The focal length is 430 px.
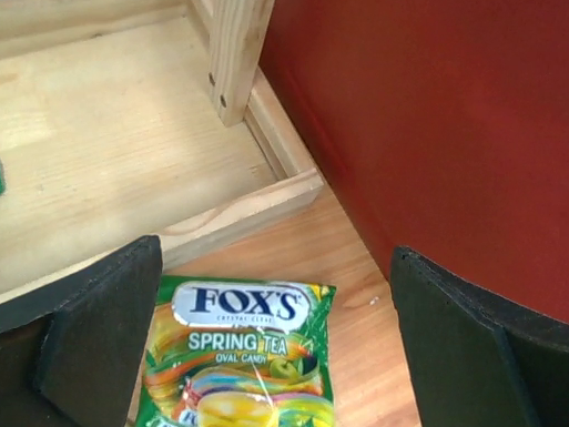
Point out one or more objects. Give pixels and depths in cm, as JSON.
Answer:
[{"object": "yellow-green packet", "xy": [236, 372], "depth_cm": 28.1}]

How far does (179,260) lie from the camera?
1.024 ft

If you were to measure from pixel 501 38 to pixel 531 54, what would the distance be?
0.046 feet

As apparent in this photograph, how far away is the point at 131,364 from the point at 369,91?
0.650 feet

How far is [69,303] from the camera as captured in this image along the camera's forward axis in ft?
0.289

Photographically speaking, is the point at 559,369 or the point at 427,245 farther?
the point at 427,245

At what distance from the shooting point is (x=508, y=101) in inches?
6.91

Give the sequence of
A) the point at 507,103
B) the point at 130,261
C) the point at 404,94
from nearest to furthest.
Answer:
the point at 130,261, the point at 507,103, the point at 404,94

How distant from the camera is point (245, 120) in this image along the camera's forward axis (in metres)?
0.371

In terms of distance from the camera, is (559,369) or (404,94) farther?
(404,94)

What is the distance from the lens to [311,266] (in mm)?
352

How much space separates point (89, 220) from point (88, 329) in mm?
249

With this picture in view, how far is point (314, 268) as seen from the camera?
35.2 cm

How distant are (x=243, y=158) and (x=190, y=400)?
19.1cm

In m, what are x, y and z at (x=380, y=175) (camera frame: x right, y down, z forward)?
(0.062, -0.024, 0.280)

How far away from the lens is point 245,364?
11.13 inches

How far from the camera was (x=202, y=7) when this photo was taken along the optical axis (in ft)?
1.193

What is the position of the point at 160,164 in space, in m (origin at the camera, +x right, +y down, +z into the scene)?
(-0.101, -0.040, 0.348)
